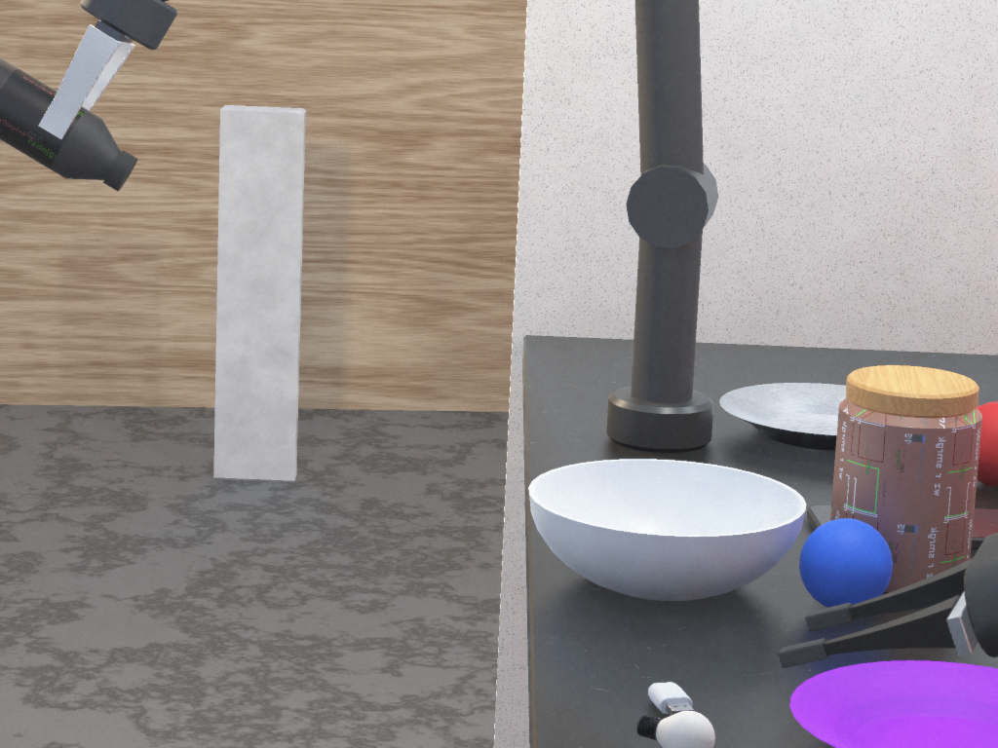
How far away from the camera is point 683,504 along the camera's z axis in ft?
5.555

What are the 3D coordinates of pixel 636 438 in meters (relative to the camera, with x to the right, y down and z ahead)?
(0.103, 0.049, 1.936)

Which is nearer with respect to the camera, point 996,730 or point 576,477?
point 996,730

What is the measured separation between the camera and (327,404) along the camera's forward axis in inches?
186.56

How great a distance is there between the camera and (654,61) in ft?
6.194

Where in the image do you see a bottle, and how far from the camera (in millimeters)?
(67, 153), 1987 millimeters

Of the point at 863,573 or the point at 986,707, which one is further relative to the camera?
the point at 863,573

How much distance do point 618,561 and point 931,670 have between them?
21.2 centimetres

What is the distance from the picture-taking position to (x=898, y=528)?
159.8 cm

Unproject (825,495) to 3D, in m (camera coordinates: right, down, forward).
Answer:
(0.232, 0.086, 1.842)

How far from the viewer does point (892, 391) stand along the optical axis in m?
1.588

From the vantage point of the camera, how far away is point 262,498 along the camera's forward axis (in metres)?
4.156

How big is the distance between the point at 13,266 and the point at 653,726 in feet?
11.269

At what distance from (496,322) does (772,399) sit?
8.813 feet

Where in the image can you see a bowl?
(670, 511)

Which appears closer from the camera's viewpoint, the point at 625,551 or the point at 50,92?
the point at 625,551

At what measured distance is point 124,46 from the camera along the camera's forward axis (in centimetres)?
204.6

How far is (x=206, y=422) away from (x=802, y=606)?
122.07 inches

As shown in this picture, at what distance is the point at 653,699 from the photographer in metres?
1.408
